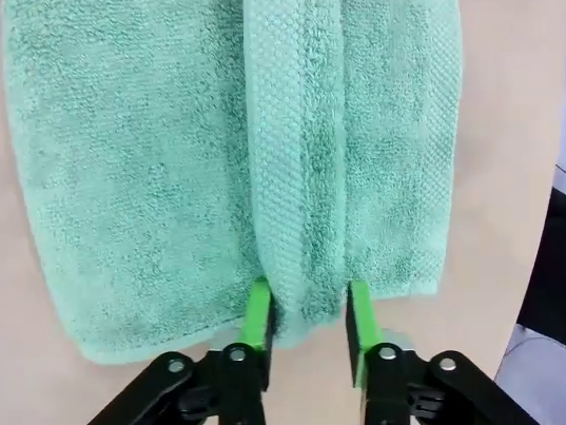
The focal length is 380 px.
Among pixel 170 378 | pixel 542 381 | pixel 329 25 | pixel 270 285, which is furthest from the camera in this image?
pixel 542 381

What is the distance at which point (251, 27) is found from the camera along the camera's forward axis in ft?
0.36

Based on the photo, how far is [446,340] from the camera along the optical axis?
8.02 inches

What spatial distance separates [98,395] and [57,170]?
0.12m

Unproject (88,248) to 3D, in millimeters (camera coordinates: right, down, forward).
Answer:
(-74, 13, 132)

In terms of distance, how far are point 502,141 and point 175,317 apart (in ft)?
0.58

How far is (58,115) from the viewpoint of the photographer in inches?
4.66

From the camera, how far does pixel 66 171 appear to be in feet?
0.40

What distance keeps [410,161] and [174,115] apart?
9.1cm

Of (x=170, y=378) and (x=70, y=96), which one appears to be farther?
(x=70, y=96)

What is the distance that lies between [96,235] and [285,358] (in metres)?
0.11

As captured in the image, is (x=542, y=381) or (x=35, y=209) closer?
(x=35, y=209)

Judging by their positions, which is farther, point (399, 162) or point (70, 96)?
point (399, 162)

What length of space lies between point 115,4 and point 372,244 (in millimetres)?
135

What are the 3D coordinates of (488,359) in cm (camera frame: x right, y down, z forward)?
(13.9, 10.0, 22.1)

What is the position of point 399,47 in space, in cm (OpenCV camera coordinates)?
(4.5, -6.4, 13.5)

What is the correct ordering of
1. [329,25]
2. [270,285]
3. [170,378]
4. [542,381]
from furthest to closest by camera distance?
1. [542,381]
2. [270,285]
3. [329,25]
4. [170,378]

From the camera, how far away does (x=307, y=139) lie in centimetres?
12.6

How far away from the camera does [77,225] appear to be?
12.9cm

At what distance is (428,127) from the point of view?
0.468 feet

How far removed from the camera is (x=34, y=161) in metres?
0.12

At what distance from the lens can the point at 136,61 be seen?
120 millimetres

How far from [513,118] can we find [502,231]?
62 millimetres
